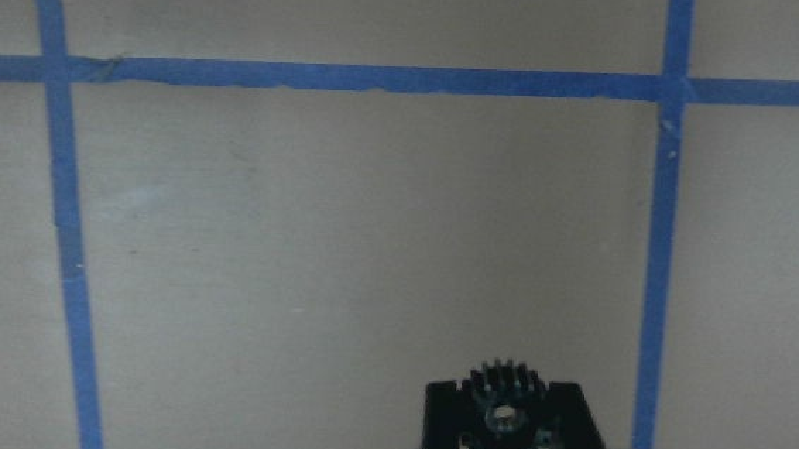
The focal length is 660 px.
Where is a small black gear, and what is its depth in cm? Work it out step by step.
Location: (510, 428)
Edge pixels: (470, 412), (545, 412)
Span in the image = 545 - 470 = 75 px
True span: about 1.7 cm
Depth = focal length * true span / span in the image = 660 * 1.7 / 75 = 15.0 cm
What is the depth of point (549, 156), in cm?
26.1
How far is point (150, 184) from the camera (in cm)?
26.1
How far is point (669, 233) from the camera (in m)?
0.27
